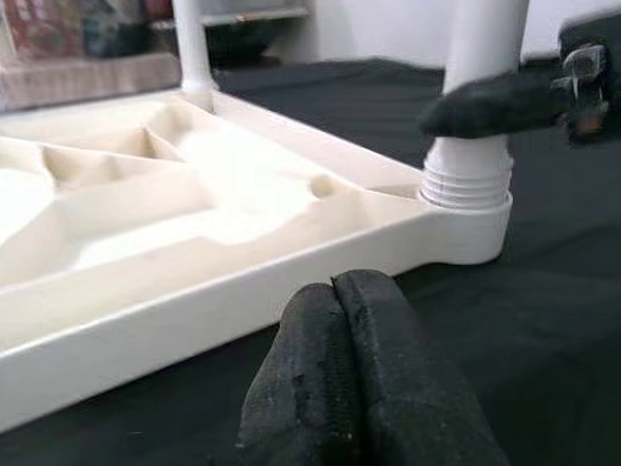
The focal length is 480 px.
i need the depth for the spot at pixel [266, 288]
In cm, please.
~20.3 cm
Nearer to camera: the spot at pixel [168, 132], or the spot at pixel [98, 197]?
The spot at pixel [98, 197]
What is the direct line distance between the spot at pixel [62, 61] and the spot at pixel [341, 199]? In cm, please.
~136.4 cm
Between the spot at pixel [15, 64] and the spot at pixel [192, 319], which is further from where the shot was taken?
The spot at pixel [15, 64]
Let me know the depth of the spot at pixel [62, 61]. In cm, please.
~133.3 cm
